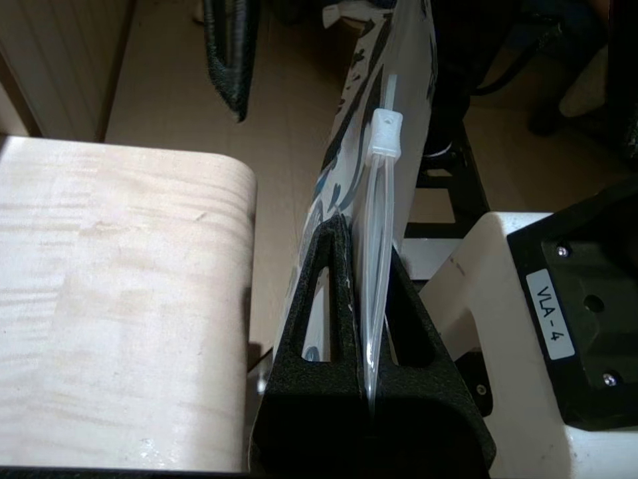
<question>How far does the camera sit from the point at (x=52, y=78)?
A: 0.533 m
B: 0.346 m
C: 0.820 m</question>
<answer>C</answer>
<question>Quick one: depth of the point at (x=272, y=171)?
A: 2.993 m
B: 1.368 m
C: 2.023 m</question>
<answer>B</answer>
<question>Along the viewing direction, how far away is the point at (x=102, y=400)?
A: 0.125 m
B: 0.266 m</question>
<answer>B</answer>
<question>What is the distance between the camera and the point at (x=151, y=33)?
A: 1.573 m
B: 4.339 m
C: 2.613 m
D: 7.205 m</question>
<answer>A</answer>
